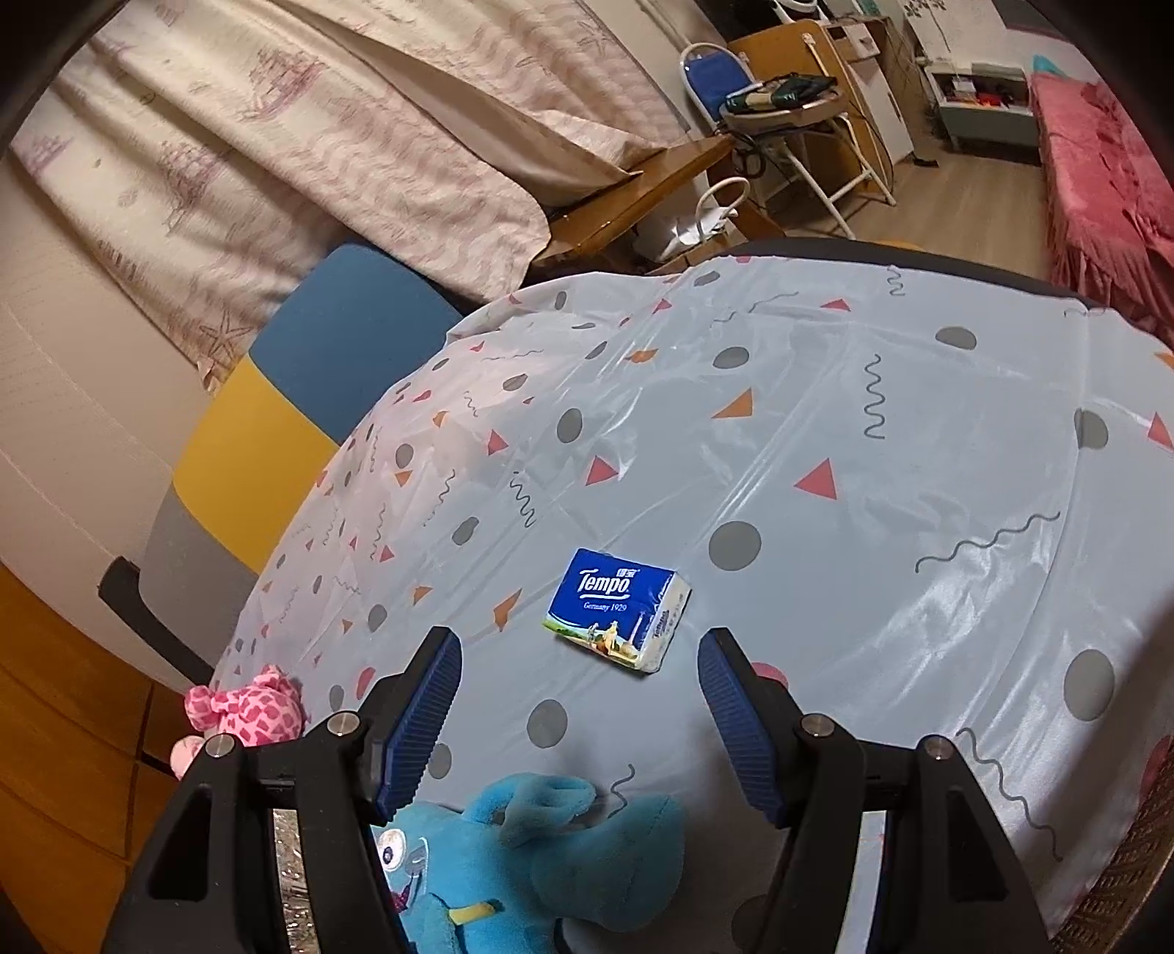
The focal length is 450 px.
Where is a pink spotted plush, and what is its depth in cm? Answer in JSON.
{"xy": [263, 713], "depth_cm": 35.3}
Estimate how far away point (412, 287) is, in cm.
81.0
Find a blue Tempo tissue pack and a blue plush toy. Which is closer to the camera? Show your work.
Blue Tempo tissue pack: pixel (617, 607), depth: about 23.3 cm
Blue plush toy: pixel (613, 879), depth: about 13.3 cm
Compare the depths: 13.3 < 23.3
Closer: blue plush toy
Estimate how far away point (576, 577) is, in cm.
26.3
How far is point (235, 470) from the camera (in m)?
0.784
